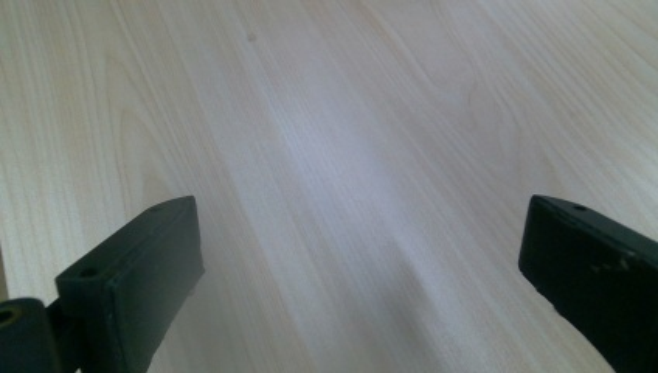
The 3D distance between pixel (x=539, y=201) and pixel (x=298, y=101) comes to 13.1 centimetres.
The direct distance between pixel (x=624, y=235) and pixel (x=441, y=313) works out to 9.4 centimetres.
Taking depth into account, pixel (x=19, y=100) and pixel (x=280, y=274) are 17.2 centimetres apart.
